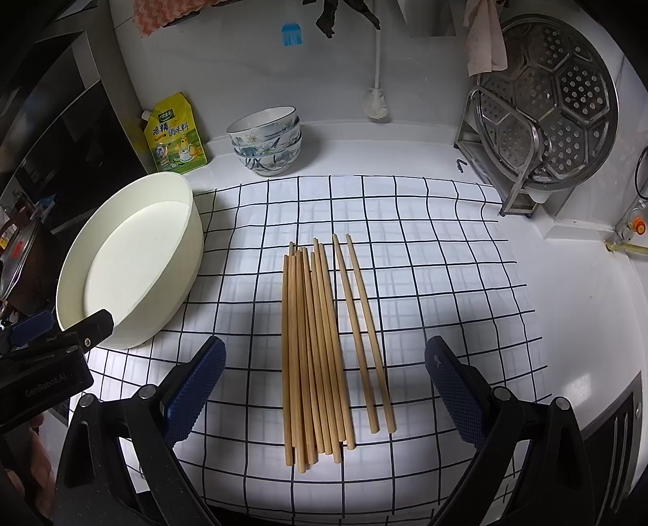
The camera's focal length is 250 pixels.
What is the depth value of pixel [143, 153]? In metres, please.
About 0.370 m.
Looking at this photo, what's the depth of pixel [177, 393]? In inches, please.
Roughly 2.6 in.
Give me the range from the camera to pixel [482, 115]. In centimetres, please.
About 32.2 cm.
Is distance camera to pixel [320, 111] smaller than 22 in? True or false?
True
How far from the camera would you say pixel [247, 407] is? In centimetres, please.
It's 21.8 cm away.
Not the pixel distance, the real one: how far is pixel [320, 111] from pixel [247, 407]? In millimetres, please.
roughly 492 mm
